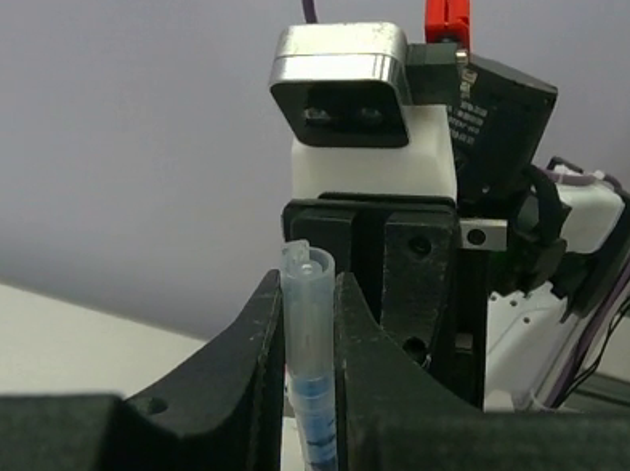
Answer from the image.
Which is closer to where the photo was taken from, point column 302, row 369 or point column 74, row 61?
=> point column 302, row 369
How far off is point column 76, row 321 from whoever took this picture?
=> 749 millimetres
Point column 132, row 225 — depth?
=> 771 millimetres
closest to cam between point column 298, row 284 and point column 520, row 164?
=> point column 298, row 284
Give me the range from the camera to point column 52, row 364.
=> 681 millimetres
